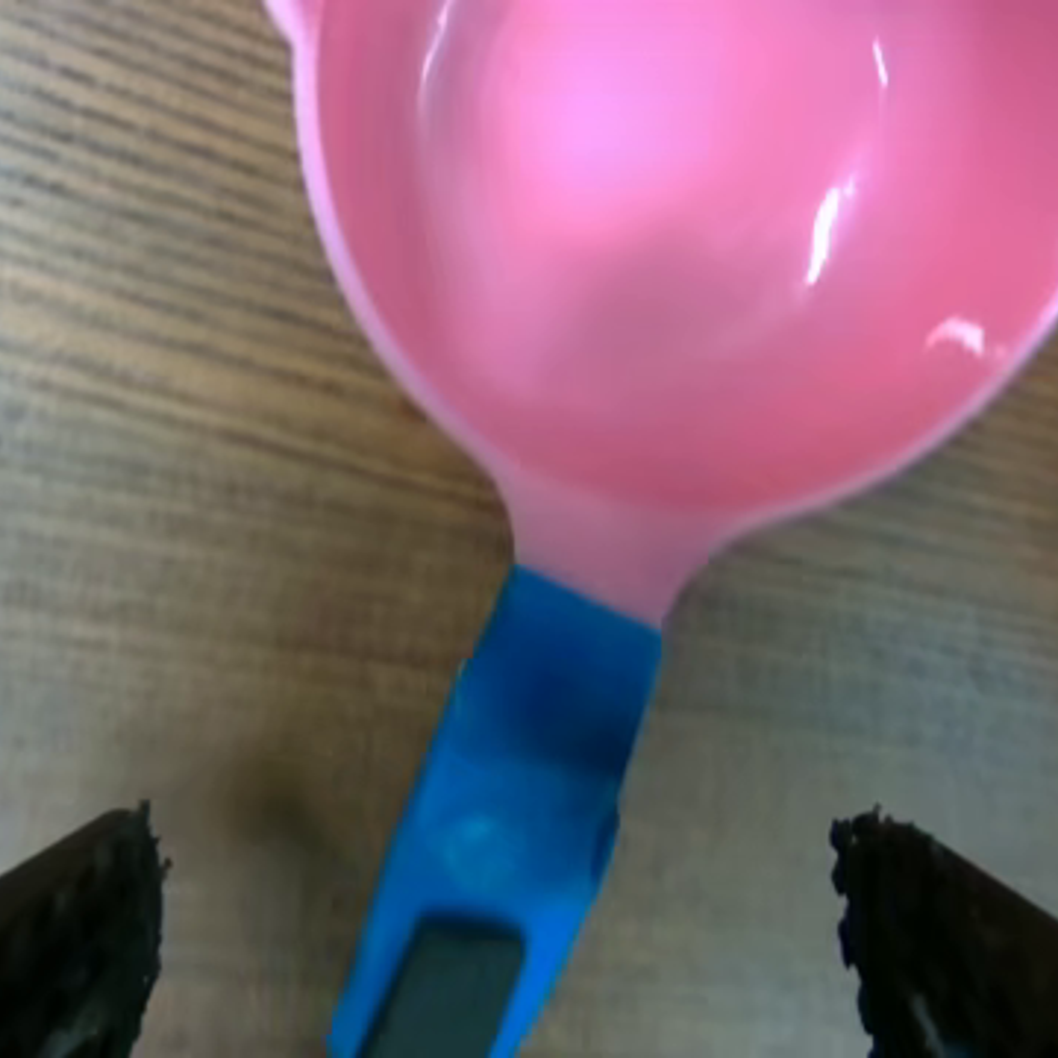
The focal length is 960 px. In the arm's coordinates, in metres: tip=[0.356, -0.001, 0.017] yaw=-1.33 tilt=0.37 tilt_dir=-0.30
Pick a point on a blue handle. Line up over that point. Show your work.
Blue handle: at (498, 862)
Spot straight below the gripper: (500, 838)
Gap right in the picture: about 0.000 m
Gap up in the picture: about -0.003 m
Picture right, in the arm's axes = (cos(yaw), sin(yaw)) = (cos(-1.33), sin(-1.33)) = (0.238, -0.971)
Picture up, in the arm's axes = (-sin(yaw), cos(yaw)) = (0.971, 0.238)
Move = gap right * picture right + gap up * picture up = 0.000 * (0.238, -0.971) + (-0.003) * (0.971, 0.238) = (-0.003, -0.001) m
Goal = tip + move = (0.356, -0.001) + (-0.003, -0.001) = (0.353, -0.002) m
Length of the move = sqrt((-0.003)^2 + (-0.001)^2) = 0.003 m
Already lined up (within 0.02 m)? 0.003 < 0.02, so yes
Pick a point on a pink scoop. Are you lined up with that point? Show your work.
Pink scoop: at (718, 224)
Spot straight below the gripper: (500, 838)
Gap right in the picture: about 0.029 m
Gap up in the picture: about 0.068 m
Picture right, in the arm's axes = (cos(yaw), sin(yaw)) = (cos(-1.33), sin(-1.33)) = (0.238, -0.971)
Picture up, in the arm's axes = (-sin(yaw), cos(yaw)) = (0.971, 0.238)
Move = gap right * picture right + gap up * picture up = 0.029 * (0.238, -0.971) + 0.068 * (0.971, 0.238) = (0.073, -0.012) m
Goal = tip + move = (0.356, -0.001) + (0.073, -0.012) = (0.429, -0.013) m
Length of the move = sqrt(0.073^2 + (-0.012)^2) = 0.074 m
Lined up (within 0.02 m)? 0.074 >= 0.02, so no
